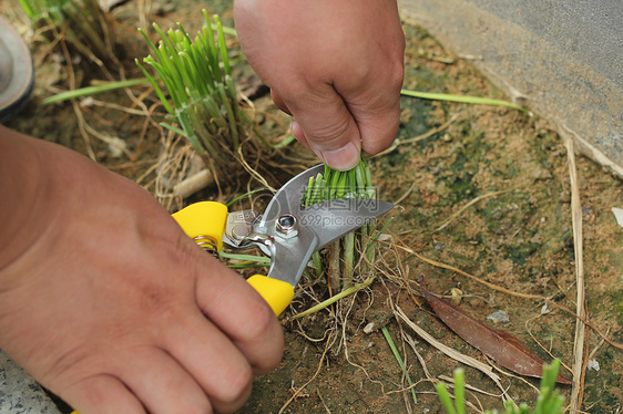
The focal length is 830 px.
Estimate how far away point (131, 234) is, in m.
0.38
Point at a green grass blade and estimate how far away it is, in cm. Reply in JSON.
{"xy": [460, 99], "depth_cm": 57.2}
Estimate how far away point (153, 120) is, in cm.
62.8
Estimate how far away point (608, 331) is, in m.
0.46
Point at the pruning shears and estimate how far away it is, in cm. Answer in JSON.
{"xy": [279, 233], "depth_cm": 43.0}
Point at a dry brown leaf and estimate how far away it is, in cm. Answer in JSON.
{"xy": [490, 340], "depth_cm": 46.0}
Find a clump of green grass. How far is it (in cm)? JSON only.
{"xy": [198, 90], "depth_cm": 49.7}
